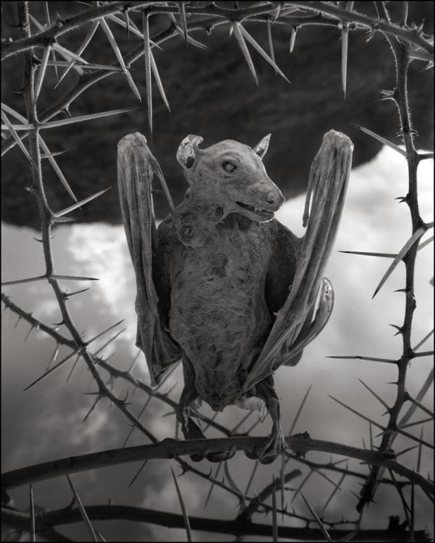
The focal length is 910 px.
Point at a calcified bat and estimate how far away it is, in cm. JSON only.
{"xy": [230, 271], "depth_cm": 36.0}
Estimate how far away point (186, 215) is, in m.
0.362
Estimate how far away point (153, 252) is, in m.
0.372
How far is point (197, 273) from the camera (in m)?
0.362
